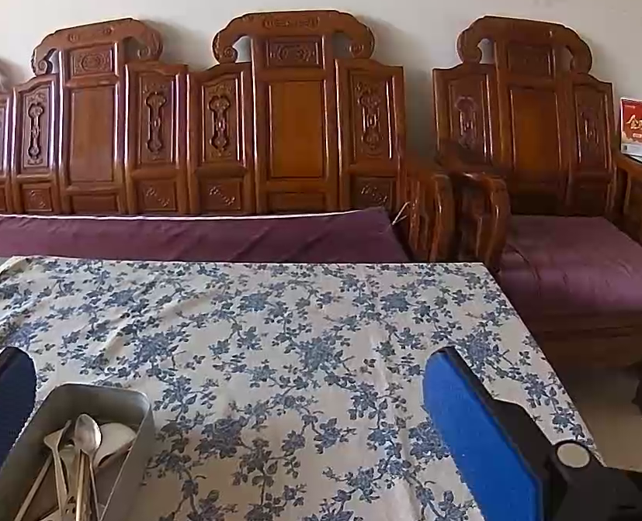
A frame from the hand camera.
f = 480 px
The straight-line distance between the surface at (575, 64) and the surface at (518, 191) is 0.5 m.
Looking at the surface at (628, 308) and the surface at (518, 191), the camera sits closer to the surface at (628, 308).
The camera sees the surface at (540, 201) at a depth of 1.5 m.
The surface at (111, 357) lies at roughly 0.6 m from the camera.
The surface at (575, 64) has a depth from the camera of 1.4 m.
